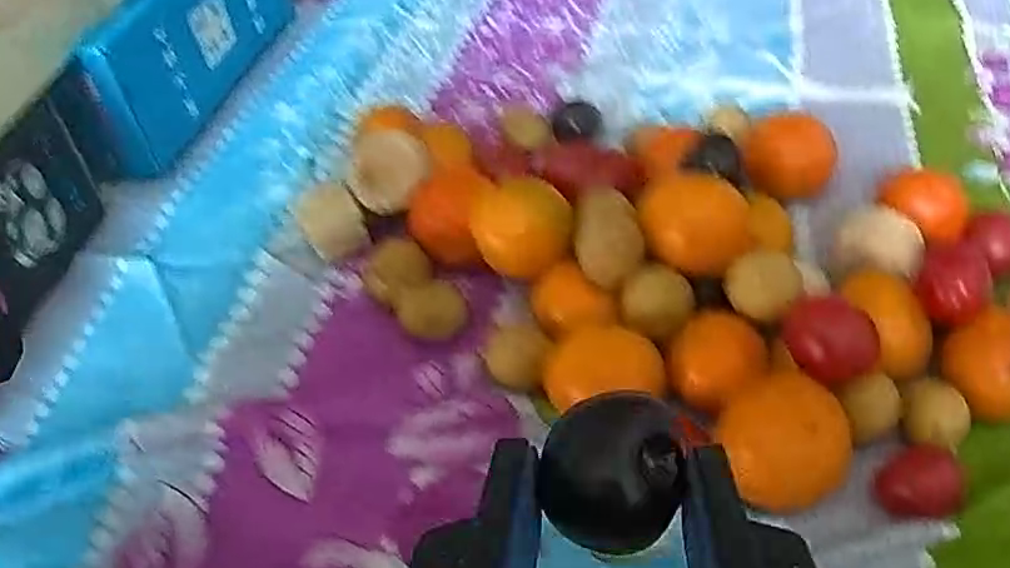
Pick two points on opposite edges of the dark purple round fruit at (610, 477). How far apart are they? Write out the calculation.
Real size ≈ 2.5 cm
Edge pixels: (610, 394), (610, 556)
Apparent size = 556 − 394 = 162 px
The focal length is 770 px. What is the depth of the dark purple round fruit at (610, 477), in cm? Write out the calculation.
Depth = focal length × real size / apparent size = 770 × 2.5 / 162 = 11.9 cm
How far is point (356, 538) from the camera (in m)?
0.23
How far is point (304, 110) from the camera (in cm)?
39.3
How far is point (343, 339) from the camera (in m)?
0.29
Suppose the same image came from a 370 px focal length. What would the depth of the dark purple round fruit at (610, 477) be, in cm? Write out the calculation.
Depth = focal length × real size / apparent size = 370 × 2.5 / 162 = 5.7 cm
